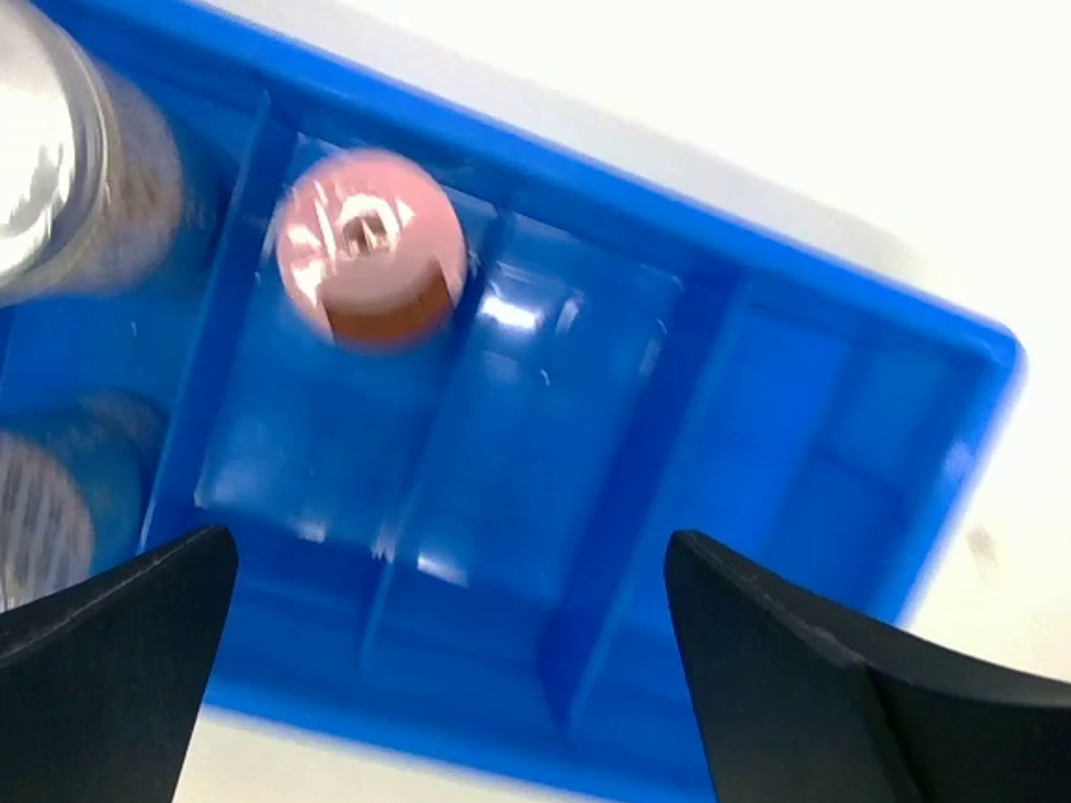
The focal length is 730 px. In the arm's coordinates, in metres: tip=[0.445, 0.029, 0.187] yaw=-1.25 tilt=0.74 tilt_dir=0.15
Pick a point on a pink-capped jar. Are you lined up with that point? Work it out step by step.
Pink-capped jar: pixel (366, 243)
Spot straight below the gripper: (404, 439)
Gap right in the picture ≈ -0.015 m
Gap up in the picture ≈ 0.065 m
Picture right, in the arm's axes = (cos(yaw), sin(yaw)) = (cos(-1.25), sin(-1.25)) = (0.315, -0.949)
Picture up, in the arm's axes = (-sin(yaw), cos(yaw)) = (0.949, 0.315)
Move = gap right × picture right + gap up × picture up = -0.015 × (0.315, -0.949) + 0.065 × (0.949, 0.315) = (0.057, 0.035) m
Target = tip + move = (0.445, 0.029) + (0.057, 0.035) = (0.502, 0.064) m
Distance to move = √(0.057² + 0.035²) = 0.067 m
Lined up (within 0.02 m)? 0.067 ≥ 0.02, so no
